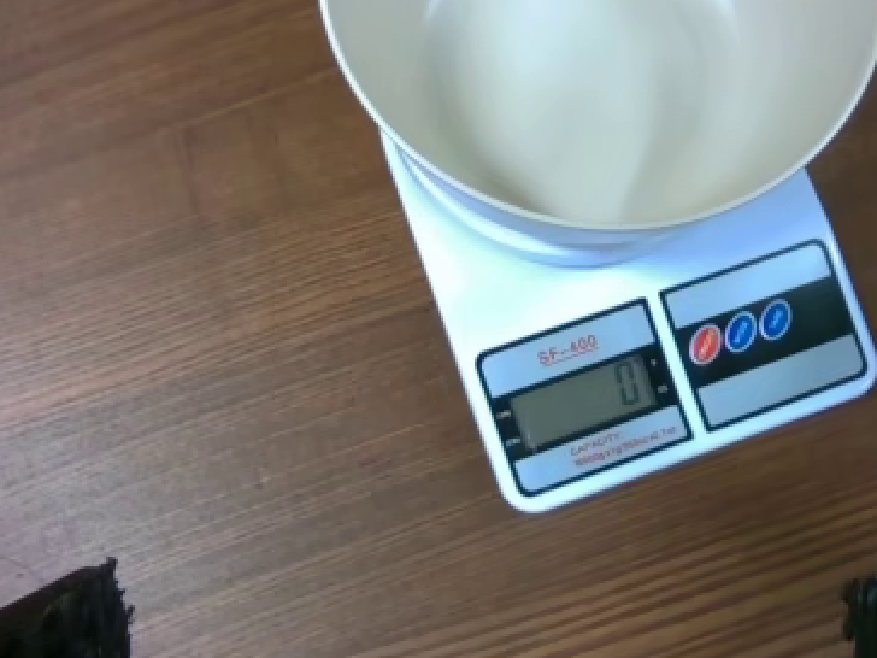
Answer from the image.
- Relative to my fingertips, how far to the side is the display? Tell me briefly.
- Estimate: 3.3cm right.
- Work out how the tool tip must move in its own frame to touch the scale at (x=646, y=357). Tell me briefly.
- It's 5.2cm right, 6.2cm down and 18.8cm forward in the gripper's frame.
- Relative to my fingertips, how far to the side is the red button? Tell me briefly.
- Estimate: 7.4cm right.
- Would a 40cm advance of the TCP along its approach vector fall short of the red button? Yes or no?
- No
